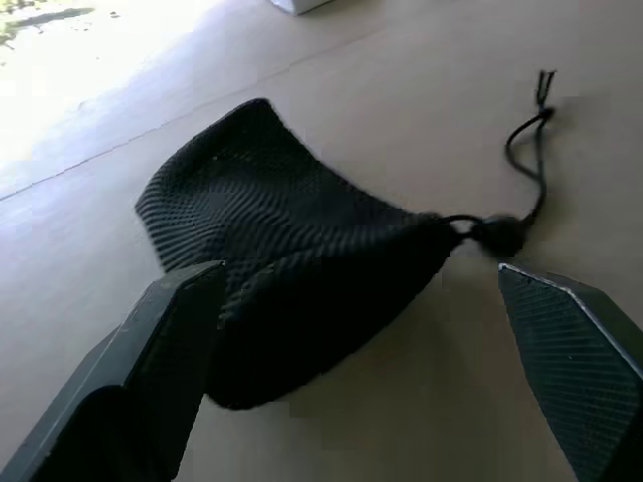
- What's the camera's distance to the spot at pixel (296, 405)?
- roughly 12.1 centimeters
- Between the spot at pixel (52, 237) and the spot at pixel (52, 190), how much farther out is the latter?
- roughly 3.7 centimeters
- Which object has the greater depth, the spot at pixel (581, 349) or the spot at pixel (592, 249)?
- the spot at pixel (592, 249)
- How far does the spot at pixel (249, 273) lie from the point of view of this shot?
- roughly 12.2 centimeters
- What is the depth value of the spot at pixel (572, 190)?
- roughly 14.8 centimeters
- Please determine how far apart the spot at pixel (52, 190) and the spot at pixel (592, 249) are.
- roughly 30.5 centimeters
